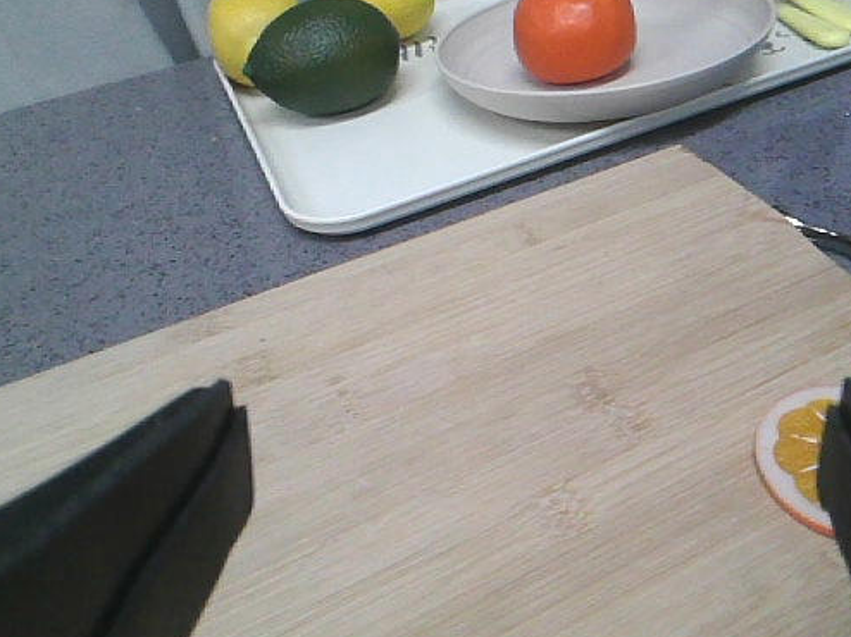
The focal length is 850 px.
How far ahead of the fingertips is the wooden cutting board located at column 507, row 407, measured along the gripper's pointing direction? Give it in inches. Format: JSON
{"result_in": 6.0}
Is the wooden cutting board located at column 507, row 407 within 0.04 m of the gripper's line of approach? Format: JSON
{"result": false}
